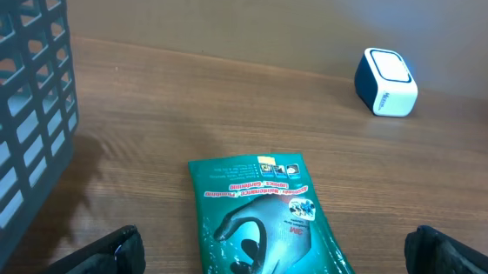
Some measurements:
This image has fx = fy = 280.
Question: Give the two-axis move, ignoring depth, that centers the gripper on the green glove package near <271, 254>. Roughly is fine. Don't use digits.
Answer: one centimetre left, twelve centimetres down

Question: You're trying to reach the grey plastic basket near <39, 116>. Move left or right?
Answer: left

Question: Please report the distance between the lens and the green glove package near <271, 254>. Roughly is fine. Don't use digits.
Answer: twenty-five centimetres

